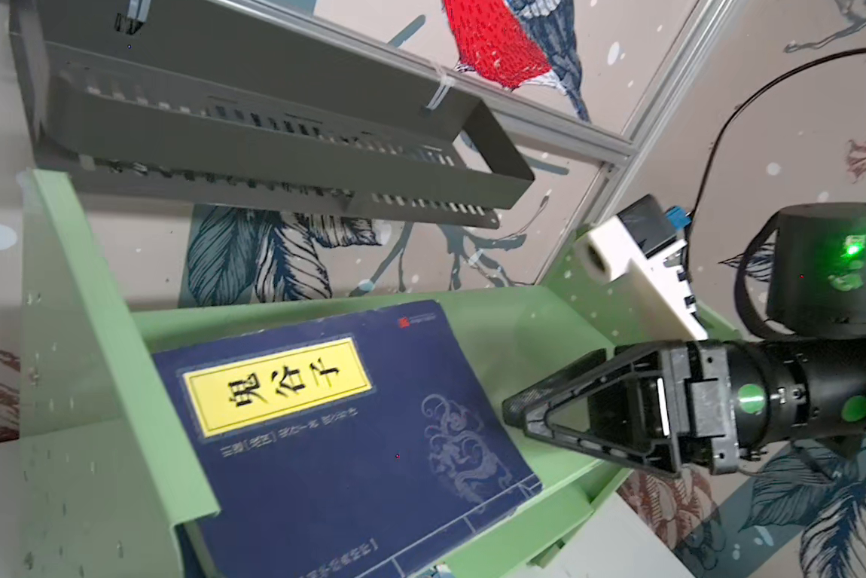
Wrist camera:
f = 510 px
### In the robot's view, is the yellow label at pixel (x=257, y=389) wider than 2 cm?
yes

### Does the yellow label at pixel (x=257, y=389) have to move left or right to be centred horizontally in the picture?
right

